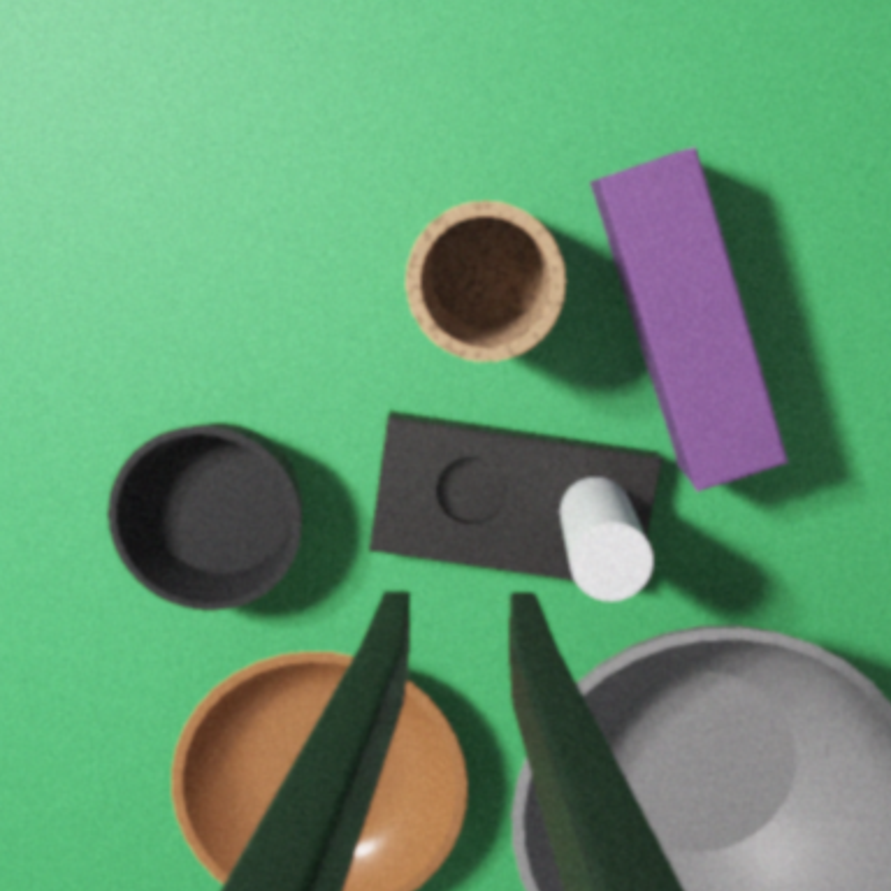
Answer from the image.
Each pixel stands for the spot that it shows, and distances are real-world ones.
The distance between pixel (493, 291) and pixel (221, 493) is 4in.
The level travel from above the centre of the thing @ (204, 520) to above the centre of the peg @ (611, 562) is 4in.
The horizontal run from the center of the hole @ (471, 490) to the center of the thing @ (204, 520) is 3in.
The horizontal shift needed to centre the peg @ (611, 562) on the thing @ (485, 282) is 3in.
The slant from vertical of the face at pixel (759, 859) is 52 degrees.
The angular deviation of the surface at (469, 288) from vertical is 90 degrees.
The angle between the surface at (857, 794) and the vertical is 36 degrees.
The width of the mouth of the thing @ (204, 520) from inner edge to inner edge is 2in.
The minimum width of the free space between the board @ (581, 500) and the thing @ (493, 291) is 1in.
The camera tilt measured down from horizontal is 77 degrees.
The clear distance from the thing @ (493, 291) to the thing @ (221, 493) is 2in.
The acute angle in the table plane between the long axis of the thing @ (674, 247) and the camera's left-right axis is 71 degrees.
